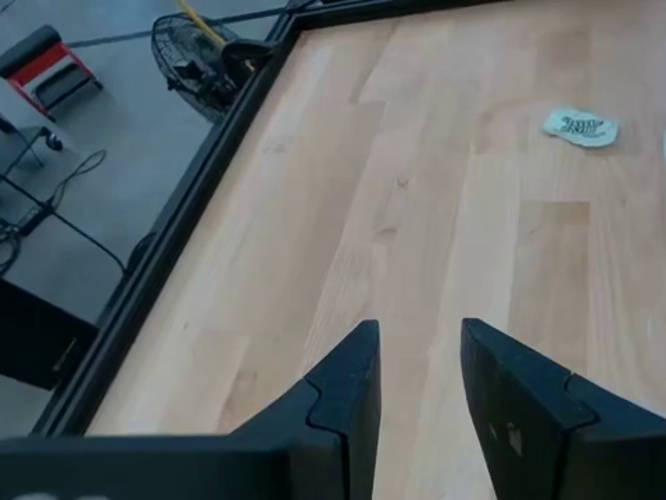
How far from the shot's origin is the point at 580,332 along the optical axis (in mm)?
261

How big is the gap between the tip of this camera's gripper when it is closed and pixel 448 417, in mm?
182

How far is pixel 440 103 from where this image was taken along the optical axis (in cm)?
42.4

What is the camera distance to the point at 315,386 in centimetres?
7.2

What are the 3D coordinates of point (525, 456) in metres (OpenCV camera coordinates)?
(0.031, 0.033, 0.068)

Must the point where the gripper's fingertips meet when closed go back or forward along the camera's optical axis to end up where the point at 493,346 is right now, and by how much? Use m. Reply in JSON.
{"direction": "back", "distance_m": 0.022}

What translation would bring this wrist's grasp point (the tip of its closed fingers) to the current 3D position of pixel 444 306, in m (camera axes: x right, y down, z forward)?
(0.057, 0.019, 0.198)

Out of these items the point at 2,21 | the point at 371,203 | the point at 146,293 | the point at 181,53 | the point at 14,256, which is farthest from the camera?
the point at 2,21

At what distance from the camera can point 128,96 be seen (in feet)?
9.000

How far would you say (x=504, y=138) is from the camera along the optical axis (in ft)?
1.217

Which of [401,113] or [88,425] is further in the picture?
[401,113]

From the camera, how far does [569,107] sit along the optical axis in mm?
362

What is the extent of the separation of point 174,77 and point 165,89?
968 millimetres

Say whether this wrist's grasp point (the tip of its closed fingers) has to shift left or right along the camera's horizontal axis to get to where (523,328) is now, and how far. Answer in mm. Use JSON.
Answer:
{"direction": "right", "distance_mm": 101}

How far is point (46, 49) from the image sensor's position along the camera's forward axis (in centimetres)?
274.3

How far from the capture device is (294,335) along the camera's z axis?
33.9 cm

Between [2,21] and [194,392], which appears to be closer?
[194,392]

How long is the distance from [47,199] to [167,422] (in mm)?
2469

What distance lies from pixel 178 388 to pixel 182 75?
1567 millimetres

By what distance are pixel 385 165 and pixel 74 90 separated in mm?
3168

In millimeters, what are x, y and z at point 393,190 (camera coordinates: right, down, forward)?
(52, -51, 384)

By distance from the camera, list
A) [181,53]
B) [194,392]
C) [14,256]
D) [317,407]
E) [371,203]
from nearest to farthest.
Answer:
[317,407] → [194,392] → [371,203] → [181,53] → [14,256]

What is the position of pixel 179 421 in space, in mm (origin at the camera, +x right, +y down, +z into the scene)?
(-110, 124, 335)

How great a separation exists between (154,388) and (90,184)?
2.287 meters

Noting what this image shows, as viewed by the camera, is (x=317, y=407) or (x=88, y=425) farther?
(x=88, y=425)

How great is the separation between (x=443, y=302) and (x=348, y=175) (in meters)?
0.161

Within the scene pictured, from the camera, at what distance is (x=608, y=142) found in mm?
327
